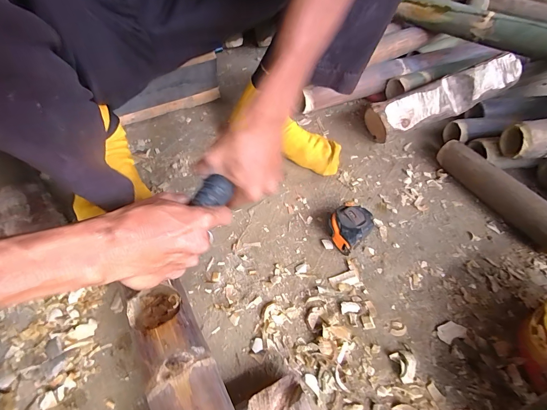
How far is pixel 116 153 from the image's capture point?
1.254 feet

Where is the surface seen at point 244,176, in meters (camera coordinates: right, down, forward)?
(-0.028, -0.029, 0.313)

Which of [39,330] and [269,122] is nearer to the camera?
[269,122]

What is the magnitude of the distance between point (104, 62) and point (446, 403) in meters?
0.48

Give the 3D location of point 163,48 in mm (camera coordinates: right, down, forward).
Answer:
(-133, -191, 389)

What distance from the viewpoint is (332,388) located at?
12.78 inches

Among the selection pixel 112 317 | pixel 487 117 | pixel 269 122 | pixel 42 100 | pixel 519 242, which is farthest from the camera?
pixel 487 117

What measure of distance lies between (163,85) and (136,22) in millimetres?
246

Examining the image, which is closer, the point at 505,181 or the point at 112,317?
the point at 112,317

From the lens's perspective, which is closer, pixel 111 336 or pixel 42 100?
pixel 42 100

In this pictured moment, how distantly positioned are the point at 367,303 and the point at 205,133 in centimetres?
43.0

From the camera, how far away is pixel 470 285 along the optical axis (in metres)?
0.40

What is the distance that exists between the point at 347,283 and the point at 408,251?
111 millimetres

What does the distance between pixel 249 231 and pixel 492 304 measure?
338 millimetres

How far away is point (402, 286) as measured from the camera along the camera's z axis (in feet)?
1.32

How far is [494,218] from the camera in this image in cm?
48.0

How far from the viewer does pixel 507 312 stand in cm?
37.6

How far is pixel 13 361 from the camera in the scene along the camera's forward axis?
1.121 feet

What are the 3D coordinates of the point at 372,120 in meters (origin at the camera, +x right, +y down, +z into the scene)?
(0.186, -0.158, 0.571)

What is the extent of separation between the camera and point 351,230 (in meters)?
0.43

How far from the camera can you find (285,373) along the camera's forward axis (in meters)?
0.34

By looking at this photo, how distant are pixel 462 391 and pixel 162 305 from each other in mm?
342

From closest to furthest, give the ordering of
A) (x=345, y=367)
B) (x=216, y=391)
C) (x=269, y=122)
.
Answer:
(x=216, y=391) → (x=269, y=122) → (x=345, y=367)
